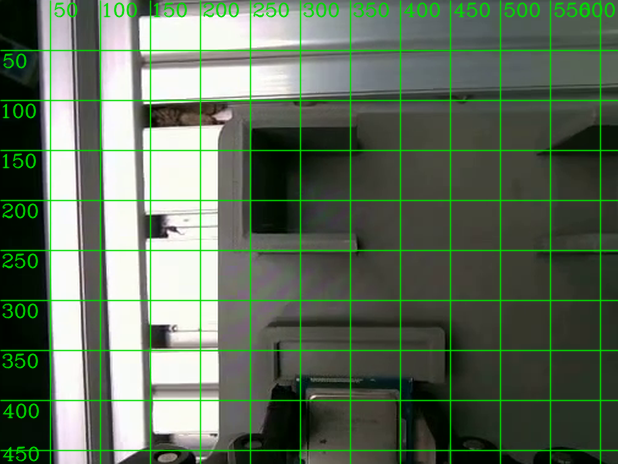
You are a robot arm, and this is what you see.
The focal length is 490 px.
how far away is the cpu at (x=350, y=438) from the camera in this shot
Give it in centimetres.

approx. 14.8 centimetres

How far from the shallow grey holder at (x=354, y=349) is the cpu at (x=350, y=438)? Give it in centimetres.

approx. 2.8 centimetres

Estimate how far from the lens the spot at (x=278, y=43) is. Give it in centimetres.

approx. 17.7 centimetres

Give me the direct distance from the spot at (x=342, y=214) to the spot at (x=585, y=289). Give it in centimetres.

approx. 8.6 centimetres

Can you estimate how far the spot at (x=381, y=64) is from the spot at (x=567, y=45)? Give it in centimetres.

approx. 6.5 centimetres

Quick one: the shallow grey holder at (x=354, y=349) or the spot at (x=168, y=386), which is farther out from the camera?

the spot at (x=168, y=386)

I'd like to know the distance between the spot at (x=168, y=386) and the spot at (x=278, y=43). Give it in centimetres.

approx. 13.0 centimetres

